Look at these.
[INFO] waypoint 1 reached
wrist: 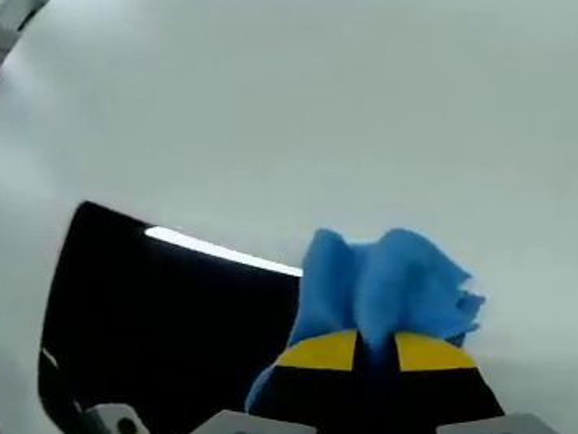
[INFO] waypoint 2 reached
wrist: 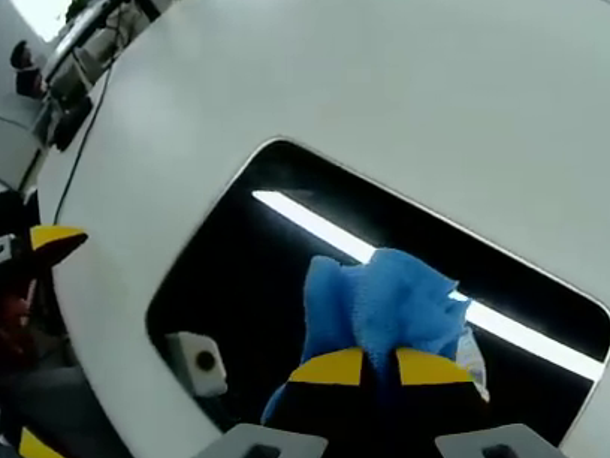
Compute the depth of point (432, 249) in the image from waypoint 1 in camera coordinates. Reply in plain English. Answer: Point (432, 249) in the image from waypoint 1 sits about 4.5 in away.
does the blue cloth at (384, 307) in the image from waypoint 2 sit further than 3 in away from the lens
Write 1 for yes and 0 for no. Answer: 1
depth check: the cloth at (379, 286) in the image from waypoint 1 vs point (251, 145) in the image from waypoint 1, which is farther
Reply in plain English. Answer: Point (251, 145) in the image from waypoint 1, by depth.
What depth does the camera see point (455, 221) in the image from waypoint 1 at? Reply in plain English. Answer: About 5.5 in from the camera.
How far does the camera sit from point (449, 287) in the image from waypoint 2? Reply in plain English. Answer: About 4.5 in.
